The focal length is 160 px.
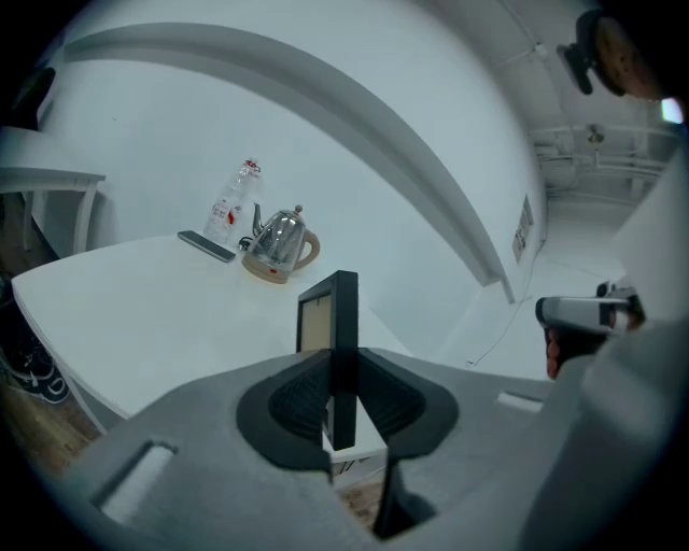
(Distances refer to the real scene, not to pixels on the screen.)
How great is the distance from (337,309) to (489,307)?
181.3cm

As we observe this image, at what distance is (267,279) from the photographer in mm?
420

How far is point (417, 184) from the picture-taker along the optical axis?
667 mm

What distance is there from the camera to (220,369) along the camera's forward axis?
138 millimetres

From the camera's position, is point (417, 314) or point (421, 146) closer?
point (421, 146)

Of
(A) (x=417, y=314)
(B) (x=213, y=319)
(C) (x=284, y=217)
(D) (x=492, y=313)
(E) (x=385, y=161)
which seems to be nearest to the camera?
(B) (x=213, y=319)

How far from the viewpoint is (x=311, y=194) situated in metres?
0.555

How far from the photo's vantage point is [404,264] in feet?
2.549

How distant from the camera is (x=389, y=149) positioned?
1.894 ft

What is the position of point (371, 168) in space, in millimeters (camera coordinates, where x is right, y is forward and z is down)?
(107, 587, -427)

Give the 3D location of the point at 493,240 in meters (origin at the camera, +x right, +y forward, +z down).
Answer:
(0.880, 0.758, -0.197)

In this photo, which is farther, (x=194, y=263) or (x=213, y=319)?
(x=194, y=263)

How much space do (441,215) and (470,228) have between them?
22.0 centimetres

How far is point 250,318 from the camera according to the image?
254 mm

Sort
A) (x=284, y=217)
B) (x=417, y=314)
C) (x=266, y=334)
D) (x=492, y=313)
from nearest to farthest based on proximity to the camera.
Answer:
1. (x=266, y=334)
2. (x=284, y=217)
3. (x=417, y=314)
4. (x=492, y=313)

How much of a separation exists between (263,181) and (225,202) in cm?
15.5

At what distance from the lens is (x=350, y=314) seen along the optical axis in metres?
0.103

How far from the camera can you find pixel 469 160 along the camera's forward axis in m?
0.551

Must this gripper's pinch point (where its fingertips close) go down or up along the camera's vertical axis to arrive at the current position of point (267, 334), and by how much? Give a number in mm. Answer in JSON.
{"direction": "down", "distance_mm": 48}

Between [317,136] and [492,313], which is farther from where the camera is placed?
[492,313]

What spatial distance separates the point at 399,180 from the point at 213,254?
0.740 m

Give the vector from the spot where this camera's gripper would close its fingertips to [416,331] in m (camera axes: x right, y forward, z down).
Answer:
(0.451, 0.865, 0.328)

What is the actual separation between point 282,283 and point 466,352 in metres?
1.777

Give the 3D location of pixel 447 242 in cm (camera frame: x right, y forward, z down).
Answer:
(58.3, 83.4, -17.7)

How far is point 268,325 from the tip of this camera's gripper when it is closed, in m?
0.218

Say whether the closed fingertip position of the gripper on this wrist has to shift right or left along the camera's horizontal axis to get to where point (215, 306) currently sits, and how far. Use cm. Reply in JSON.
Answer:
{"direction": "left", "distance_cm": 21.9}

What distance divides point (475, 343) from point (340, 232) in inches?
65.65
